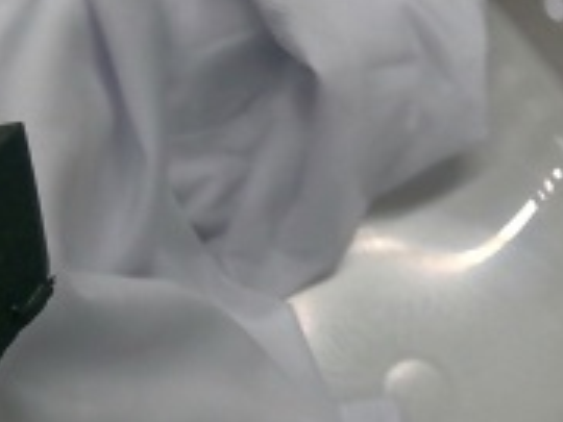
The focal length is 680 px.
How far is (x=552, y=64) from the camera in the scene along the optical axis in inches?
8.43

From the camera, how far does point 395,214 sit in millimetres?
196

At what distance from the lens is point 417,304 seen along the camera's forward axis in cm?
18.6

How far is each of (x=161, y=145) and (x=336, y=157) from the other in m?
0.041

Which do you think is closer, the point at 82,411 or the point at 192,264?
the point at 82,411

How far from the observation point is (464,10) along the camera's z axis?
0.586 ft

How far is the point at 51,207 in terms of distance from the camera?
0.370 feet

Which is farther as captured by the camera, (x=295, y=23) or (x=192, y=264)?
(x=192, y=264)

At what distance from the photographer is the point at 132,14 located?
0.455 ft

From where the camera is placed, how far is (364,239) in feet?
0.634

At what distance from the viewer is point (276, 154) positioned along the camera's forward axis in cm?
16.7

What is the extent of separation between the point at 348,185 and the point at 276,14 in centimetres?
4.5

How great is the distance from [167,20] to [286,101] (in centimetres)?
3.3

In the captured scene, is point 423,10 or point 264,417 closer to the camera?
point 264,417

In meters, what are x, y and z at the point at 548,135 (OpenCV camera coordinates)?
(0.084, -0.024, 0.208)

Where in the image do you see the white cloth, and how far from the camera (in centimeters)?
(204,148), 17.4 centimeters

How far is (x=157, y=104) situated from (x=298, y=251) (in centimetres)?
5.9

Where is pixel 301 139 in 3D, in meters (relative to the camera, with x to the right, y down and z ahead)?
(0.005, -0.017, 0.160)
